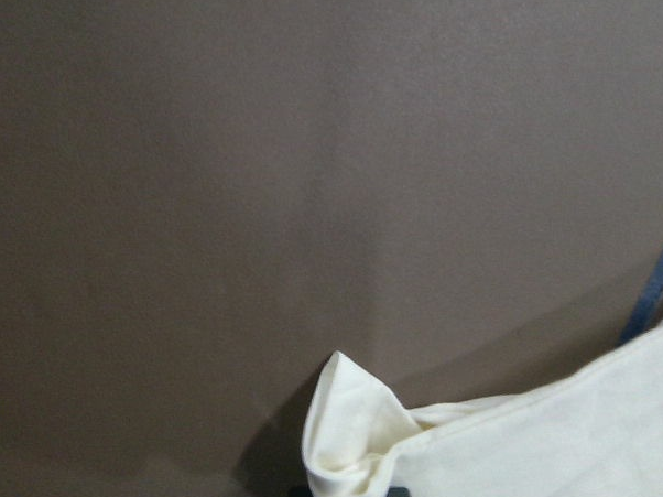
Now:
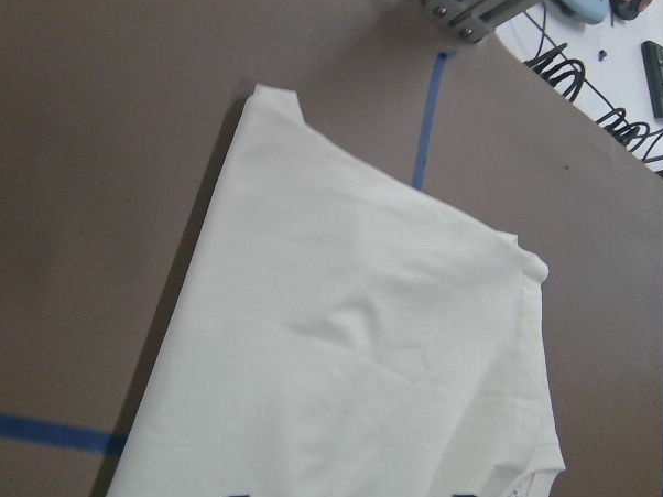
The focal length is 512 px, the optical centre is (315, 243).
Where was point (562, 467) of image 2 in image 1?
out of view
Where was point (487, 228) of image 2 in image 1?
out of view
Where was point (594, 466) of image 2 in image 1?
out of view
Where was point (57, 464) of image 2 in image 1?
out of view
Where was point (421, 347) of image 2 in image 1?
out of view
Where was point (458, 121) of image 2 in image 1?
out of view
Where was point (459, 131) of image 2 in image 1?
out of view
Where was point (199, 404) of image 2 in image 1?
out of view
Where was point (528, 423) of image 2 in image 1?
out of view
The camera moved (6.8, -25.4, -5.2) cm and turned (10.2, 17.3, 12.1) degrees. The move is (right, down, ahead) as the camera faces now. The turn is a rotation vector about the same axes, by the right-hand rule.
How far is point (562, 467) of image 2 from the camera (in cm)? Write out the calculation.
In image 1: out of view, so can't triangulate
Estimated depth ~ 42.2 cm
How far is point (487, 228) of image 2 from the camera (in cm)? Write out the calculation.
In image 1: out of view, so can't triangulate
Estimated depth ~ 42.3 cm
